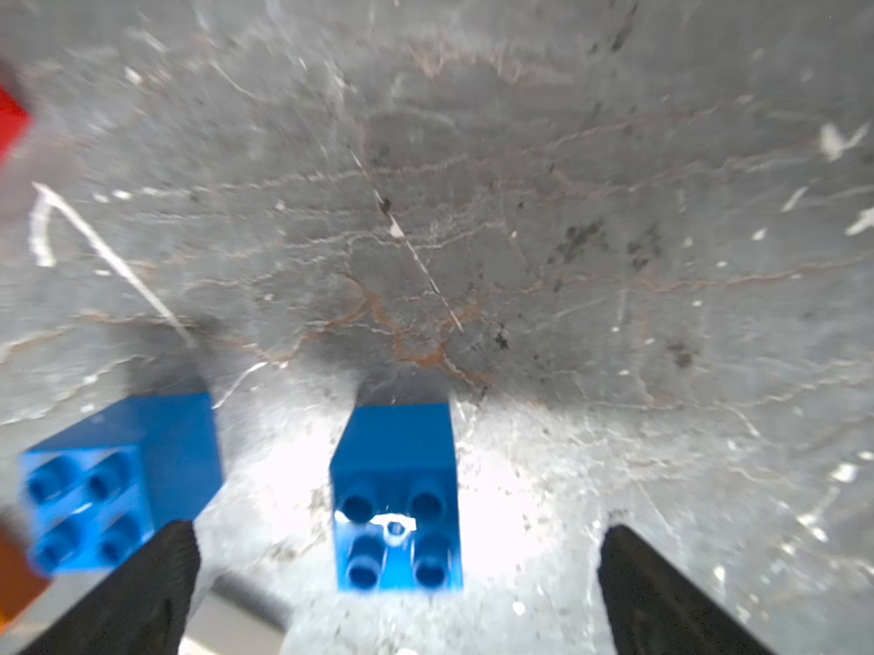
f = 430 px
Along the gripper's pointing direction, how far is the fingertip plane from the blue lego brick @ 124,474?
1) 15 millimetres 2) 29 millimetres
1

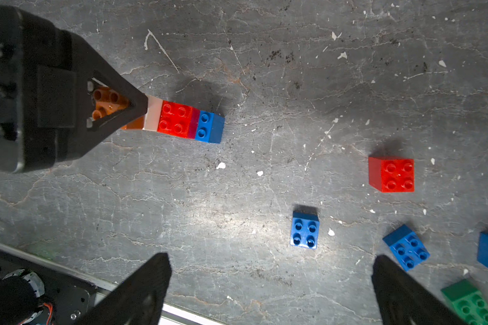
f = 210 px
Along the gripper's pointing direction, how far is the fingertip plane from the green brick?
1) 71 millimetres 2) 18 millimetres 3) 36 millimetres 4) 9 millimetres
1

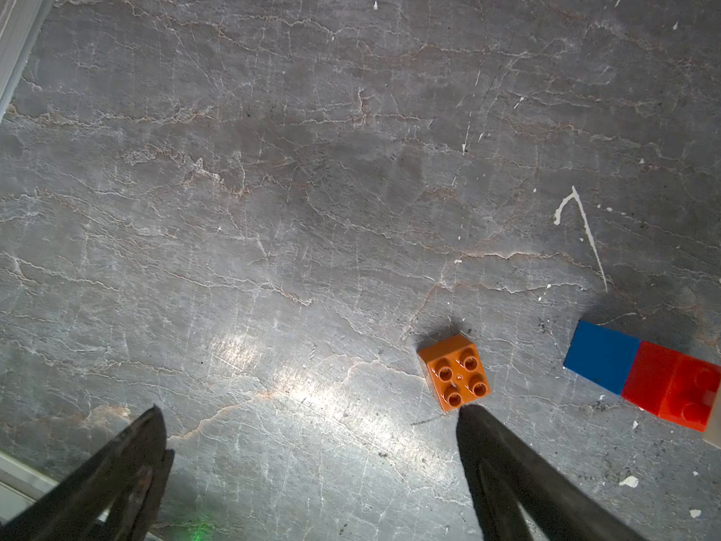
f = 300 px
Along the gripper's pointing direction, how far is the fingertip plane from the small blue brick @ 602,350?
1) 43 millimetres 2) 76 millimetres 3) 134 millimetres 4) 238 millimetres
2

